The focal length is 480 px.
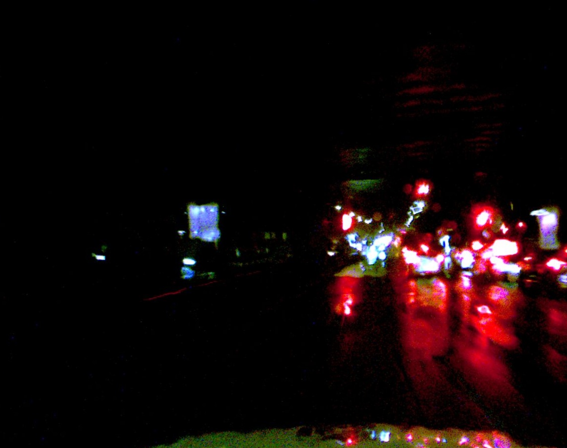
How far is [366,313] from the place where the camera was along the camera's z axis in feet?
35.6

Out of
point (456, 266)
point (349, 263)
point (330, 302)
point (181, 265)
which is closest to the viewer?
point (330, 302)

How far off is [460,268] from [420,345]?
2093 centimetres

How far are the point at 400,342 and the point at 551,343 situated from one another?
244 centimetres

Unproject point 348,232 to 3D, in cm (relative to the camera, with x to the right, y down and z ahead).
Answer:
(622, 78, 4151)

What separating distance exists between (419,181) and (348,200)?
14.6 m

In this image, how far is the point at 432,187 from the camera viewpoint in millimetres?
30358

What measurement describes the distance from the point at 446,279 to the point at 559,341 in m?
15.3

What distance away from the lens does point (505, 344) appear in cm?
695

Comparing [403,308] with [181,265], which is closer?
[403,308]

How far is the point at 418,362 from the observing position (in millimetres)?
6149

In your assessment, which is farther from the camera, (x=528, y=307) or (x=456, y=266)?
(x=456, y=266)

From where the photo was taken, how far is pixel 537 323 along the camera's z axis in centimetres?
890

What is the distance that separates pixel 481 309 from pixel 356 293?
16.9 ft

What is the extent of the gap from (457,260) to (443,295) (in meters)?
5.03

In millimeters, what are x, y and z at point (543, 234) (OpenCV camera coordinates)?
(17794, 682, 30613)

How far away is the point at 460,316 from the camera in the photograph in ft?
33.0

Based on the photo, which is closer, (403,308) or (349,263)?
(403,308)

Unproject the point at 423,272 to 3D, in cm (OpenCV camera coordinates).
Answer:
(697, 230, 2235)

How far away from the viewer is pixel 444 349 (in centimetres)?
687

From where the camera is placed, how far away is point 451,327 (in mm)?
8977

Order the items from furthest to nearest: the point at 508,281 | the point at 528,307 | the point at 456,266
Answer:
the point at 456,266
the point at 508,281
the point at 528,307

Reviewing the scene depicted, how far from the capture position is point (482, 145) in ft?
55.8
